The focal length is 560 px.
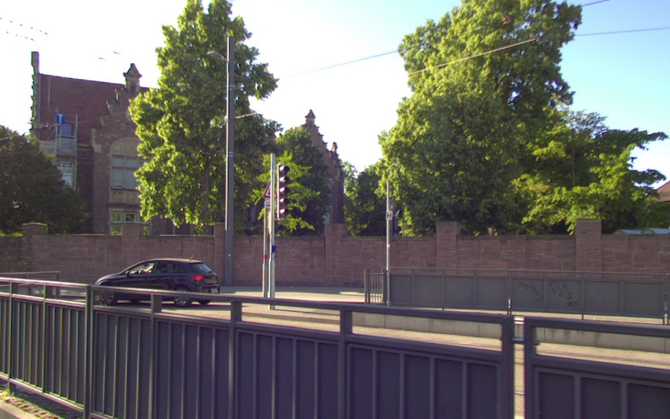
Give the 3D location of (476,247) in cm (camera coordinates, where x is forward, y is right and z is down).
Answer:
(2175, 528, 140)

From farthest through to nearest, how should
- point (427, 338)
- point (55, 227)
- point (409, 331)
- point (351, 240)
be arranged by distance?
point (55, 227) > point (351, 240) > point (409, 331) > point (427, 338)

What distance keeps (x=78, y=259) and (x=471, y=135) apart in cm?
1791

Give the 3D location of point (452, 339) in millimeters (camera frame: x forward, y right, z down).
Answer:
(10644, 2170, 2369)

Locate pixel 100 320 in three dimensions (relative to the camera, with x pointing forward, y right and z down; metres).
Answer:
(13.20, -5.71, 2.63)

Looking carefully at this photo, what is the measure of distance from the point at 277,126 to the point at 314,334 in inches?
799

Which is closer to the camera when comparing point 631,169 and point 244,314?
point 244,314

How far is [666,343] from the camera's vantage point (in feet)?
30.8

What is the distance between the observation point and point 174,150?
28554mm

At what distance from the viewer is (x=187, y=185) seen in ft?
109

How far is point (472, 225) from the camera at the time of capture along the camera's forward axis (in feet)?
80.4

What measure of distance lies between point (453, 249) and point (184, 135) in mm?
14662

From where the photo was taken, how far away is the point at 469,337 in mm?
10947

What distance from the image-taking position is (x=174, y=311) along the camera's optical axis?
1542cm

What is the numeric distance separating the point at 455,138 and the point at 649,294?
44.6 feet

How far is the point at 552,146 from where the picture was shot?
28.6m

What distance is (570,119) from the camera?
96.1 ft

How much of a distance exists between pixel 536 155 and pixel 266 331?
22.7 meters

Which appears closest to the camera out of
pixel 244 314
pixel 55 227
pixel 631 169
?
pixel 244 314

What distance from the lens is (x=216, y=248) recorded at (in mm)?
23938

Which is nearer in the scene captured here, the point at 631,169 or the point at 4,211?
the point at 631,169

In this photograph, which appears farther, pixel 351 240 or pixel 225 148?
pixel 225 148

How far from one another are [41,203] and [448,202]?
85.2 feet
